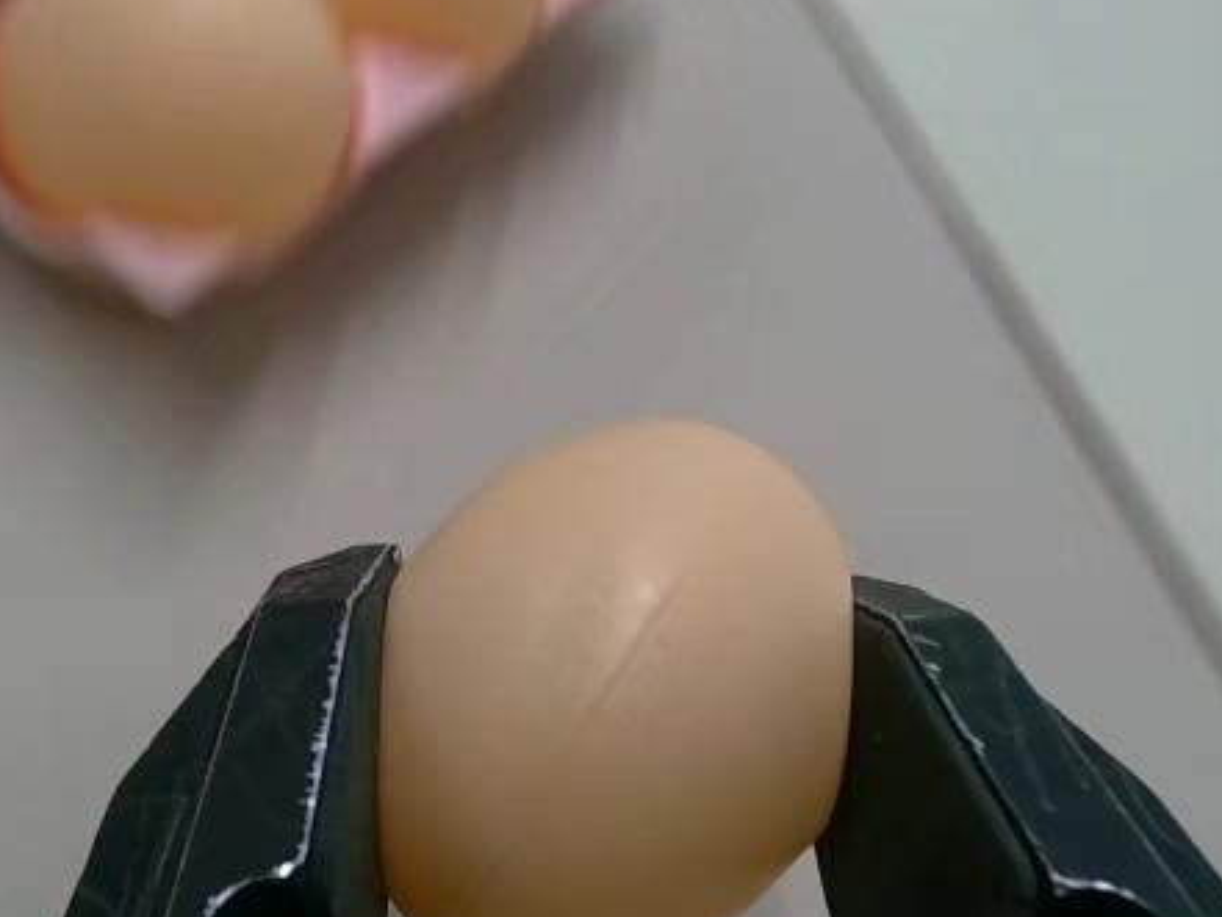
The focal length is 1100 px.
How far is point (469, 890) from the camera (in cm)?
7.7
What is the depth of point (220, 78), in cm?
12.1
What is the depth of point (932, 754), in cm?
7.1
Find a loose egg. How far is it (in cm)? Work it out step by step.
Position in the image: (616, 691)
Edges: (381, 699), (849, 699)
Size in the image = 849 - 381 = 468 px
Physical size: about 3.5 cm
Distance from the camera = focal length * physical size / size in the image = 1100 * 3.5 / 468 = 8.2 cm
